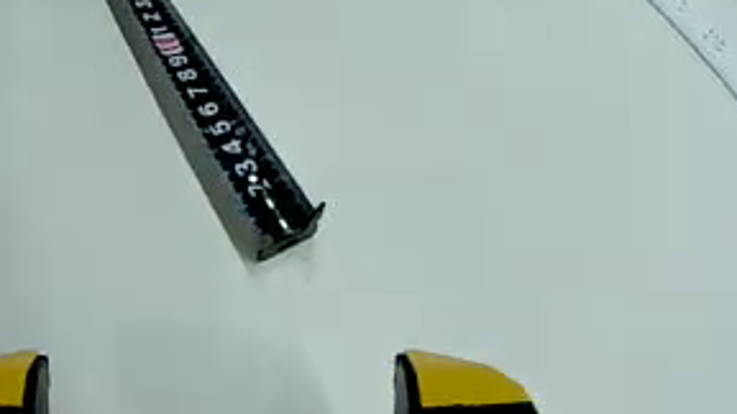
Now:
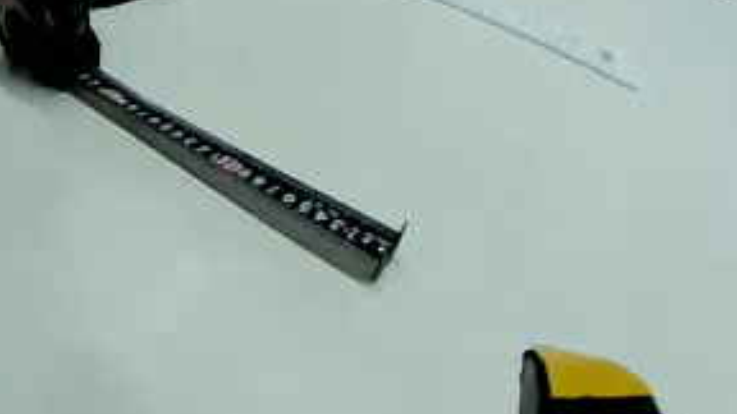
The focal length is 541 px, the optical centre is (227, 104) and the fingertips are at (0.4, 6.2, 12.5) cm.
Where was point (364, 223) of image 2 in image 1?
[280, 179]
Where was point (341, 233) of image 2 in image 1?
[242, 182]
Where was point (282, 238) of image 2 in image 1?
[185, 163]
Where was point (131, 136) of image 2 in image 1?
out of view
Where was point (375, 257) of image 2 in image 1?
[271, 235]
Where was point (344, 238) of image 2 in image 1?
[241, 191]
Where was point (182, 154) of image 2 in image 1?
[128, 17]
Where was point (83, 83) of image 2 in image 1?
out of view
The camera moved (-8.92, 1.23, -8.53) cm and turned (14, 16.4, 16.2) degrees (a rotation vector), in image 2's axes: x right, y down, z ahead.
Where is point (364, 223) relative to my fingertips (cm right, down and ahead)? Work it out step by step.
Match in image 1: (280, 179)
Lens distortion: small
Without the rotation = (280, 179) rotated by (-14, -16.4, -16.2) degrees = (164, 325)
Parallax in x = 164 - 364 = -200 px
Pixels from centre = 164 - 227 = -63 px
Depth = (focal length × move right - pixels from centre × move ahead) / parallax = (541 × (-8.92) - (-63) × (-8.53)) / (-200) = (-4825.72 - 537.39) / (-200) = -5363.11 / (-200) = 26.8 cm
Right of the camera ≈ 7.1 cm
Down from the camera ≈ 6.2 cm
From the fingertips = (right, down, depth) - fingertips = (7.1, 6.2, 26.8) - (0.4, 6.2, 12.5) = (6.7, 0.0, 14.3) cm
Between the fingers? no
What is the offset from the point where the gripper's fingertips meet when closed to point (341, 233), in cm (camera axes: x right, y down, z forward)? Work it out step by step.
Match in image 1: (242, 182)
Lens distortion: small
Without the rotation = (242, 182) rotated by (-14, -16.4, -16.2) degrees = (125, 343)
Parallax in x = 125 - 341 = -216 px
Pixels from centre = 125 - 227 = -102 px
Depth = (focal length × move right - pixels from centre × move ahead) / parallax = (541 × (-8.92) - (-102) × (-8.53)) / (-216) = (-4825.72 - 870.06) / (-216) = -5695.78 / (-216) = 26.4 cm
Right of the camera ≈ 5.8 cm
Down from the camera ≈ 6.6 cm
From the fingertips = (right, down, depth) - fingertips = (5.8, 6.6, 26.4) - (0.4, 6.2, 12.5) = (5.4, 0.4, 13.9) cm
Between the fingers? no
